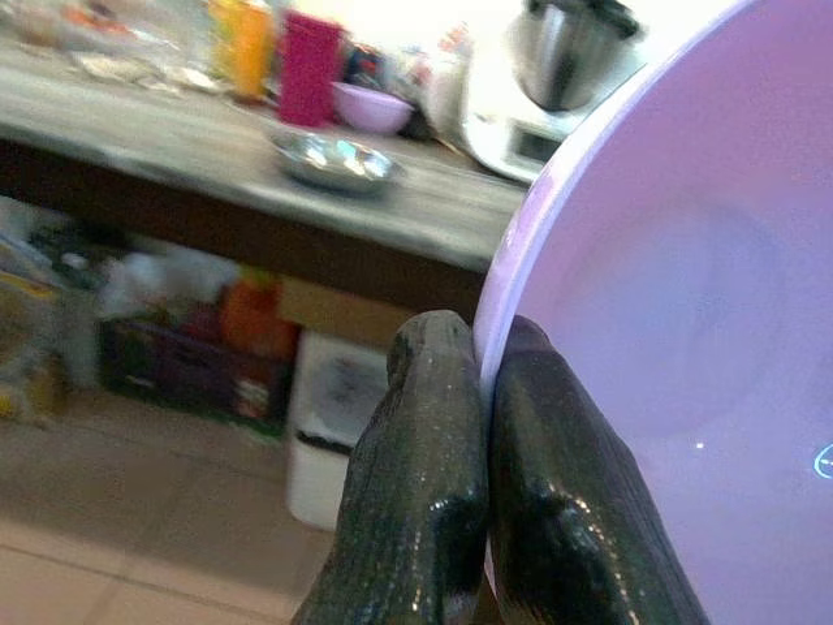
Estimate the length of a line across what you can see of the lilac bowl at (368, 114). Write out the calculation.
Real size ≈ 6.9 cm
Endpoints: (364, 131), (374, 91)
Apparent size = sqrt((374 - 364)^2 + (131 - 91)^2) = 41 px
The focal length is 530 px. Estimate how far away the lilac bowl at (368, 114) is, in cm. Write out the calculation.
Distance = focal length * real size / apparent size = 530 * 6.9 / 41 = 89.2 cm
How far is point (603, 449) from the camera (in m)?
0.062
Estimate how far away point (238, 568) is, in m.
0.922
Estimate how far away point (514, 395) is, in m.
0.069
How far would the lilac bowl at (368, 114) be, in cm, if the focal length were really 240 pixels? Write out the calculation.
Distance = focal length * real size / apparent size = 240 * 6.9 / 41 = 40.4 cm
